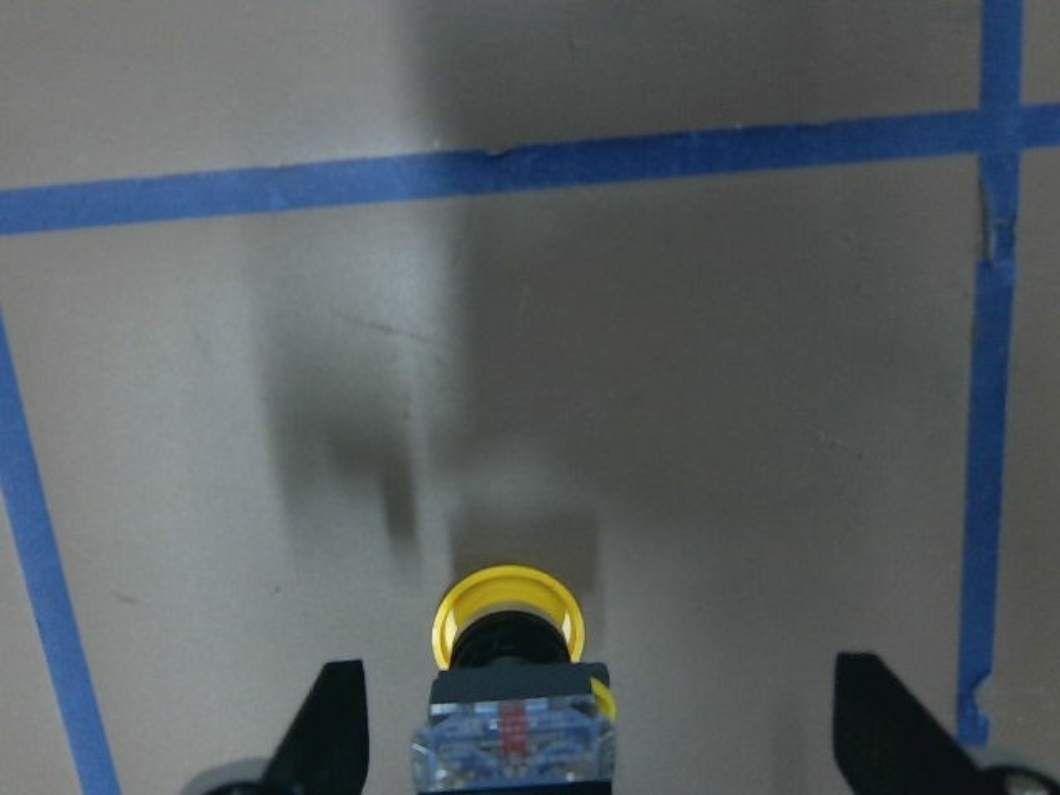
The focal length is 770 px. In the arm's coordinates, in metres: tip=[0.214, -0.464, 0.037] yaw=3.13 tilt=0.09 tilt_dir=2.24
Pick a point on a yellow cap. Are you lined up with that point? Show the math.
Yellow cap: pixel (494, 588)
Spot straight below the gripper: (594, 675)
Gap right in the picture ~ -0.021 m
Gap up in the picture ~ 0.004 m
Picture right, in the arm's axes = (cos(yaw), sin(yaw)) = (cos(3.13), sin(3.13)) = (-1.000, 0.012)
Picture up, in the arm's axes = (-sin(yaw), cos(yaw)) = (-0.012, -1.000)
Move = gap right * picture right + gap up * picture up = -0.021 * (-1.000, 0.012) + 0.004 * (-0.012, -1.000) = (0.021, -0.004) m
New position = tip + move = (0.214, -0.464) + (0.021, -0.004) = (0.235, -0.468) m
Distance to move = sqrt(0.021**2 + (-0.004)**2) = 0.021 m
Lined up (within 0.02 m)? 0.021 >= 0.02, so no
